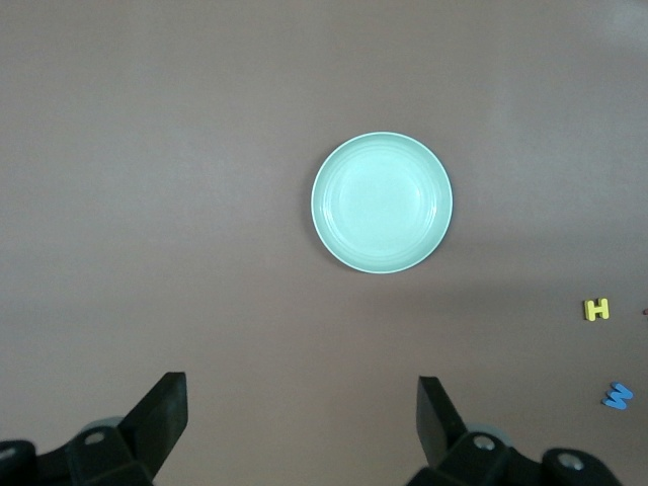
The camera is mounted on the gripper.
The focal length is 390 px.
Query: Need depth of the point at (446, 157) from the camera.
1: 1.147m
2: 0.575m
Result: 2
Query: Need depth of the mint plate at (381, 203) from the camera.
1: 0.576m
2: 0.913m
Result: 1
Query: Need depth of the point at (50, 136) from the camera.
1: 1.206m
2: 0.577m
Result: 2
